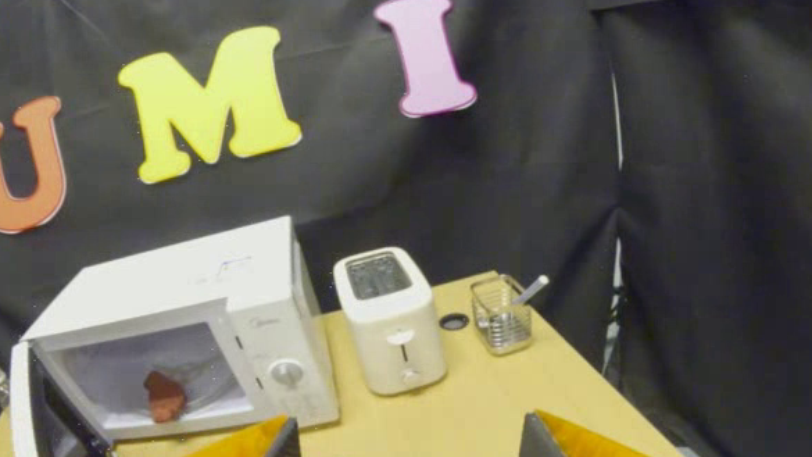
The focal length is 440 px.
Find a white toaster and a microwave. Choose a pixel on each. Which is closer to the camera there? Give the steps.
White toaster: pixel (383, 291), depth ≈ 62.8 cm
Microwave: pixel (193, 311), depth ≈ 48.1 cm
Depths: 48.1 < 62.8
Closer to the camera: microwave
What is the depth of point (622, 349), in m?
1.191
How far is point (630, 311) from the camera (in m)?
1.102
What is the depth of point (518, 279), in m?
1.047
